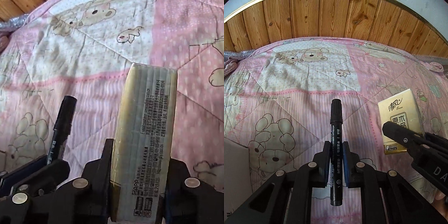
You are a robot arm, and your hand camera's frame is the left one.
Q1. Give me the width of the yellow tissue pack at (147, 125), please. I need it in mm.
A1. Approximately 25mm

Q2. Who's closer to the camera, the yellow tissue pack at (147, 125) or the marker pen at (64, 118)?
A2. The yellow tissue pack

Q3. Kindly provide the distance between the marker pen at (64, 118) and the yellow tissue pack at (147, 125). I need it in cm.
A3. Approximately 10.5cm

